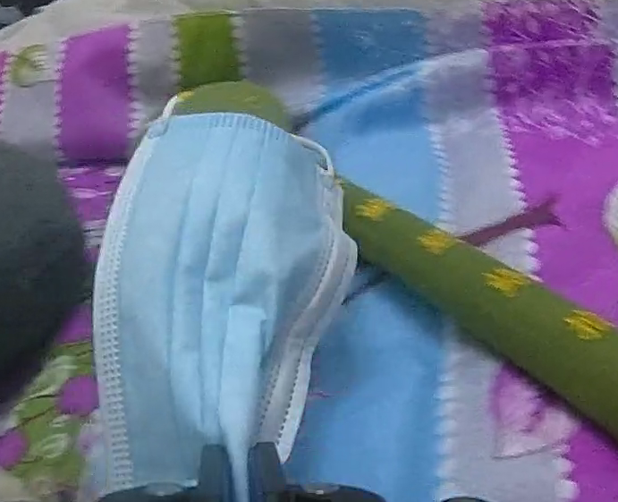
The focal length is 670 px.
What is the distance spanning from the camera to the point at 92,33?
1.674 ft

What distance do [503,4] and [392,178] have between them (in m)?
0.168

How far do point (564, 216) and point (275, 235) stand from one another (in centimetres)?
16.2

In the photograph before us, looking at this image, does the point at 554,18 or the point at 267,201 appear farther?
the point at 554,18

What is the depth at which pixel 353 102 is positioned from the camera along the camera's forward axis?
0.422 meters

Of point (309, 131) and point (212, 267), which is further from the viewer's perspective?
point (309, 131)

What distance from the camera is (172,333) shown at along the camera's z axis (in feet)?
0.592

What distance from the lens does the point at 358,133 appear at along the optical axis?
41.0cm

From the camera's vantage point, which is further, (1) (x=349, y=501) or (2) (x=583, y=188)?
(2) (x=583, y=188)

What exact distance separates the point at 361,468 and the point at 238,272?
8.3 cm

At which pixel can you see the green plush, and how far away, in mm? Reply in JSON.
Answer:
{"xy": [577, 329], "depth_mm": 219}

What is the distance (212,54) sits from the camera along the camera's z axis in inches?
19.14

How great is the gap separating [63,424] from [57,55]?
364mm

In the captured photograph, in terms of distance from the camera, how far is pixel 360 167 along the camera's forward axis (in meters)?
0.380

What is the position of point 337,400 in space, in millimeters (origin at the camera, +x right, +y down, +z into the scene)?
(11, 56, 249)

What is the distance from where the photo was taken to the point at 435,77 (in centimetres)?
40.9

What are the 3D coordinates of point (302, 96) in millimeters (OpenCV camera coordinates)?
(-3, -110, 465)

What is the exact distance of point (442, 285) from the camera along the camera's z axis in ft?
0.879
